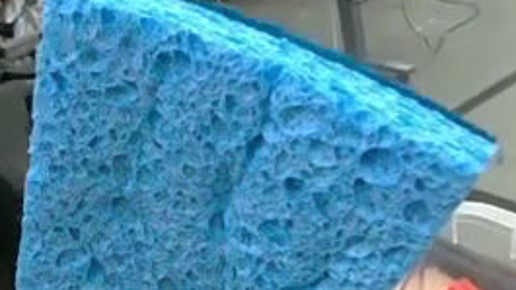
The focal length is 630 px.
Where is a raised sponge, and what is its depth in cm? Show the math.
Pixel: (219, 228)
Endpoints: (24, 213), (413, 268)
Size in the image = √((413 - 24)² + (268 - 213)²) = 393 px
Real size ≈ 6.2 cm
Depth = focal length · real size / size in the image = 630 · 6.2 / 393 = 9.9 cm
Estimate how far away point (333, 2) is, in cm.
302.1
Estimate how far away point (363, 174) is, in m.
0.09
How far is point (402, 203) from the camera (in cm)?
8.7
